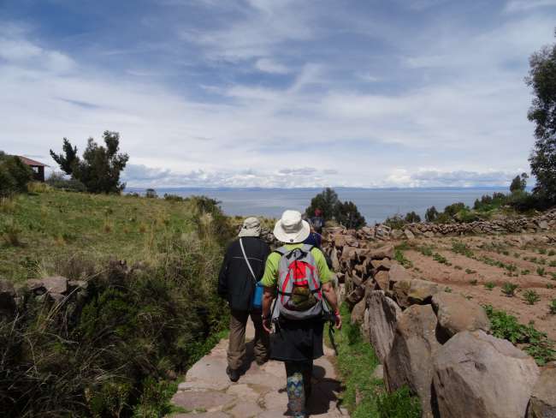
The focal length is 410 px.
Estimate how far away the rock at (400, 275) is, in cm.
519.1
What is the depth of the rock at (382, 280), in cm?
571.5
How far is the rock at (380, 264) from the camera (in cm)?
626.6
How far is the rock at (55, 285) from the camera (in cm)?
494.9
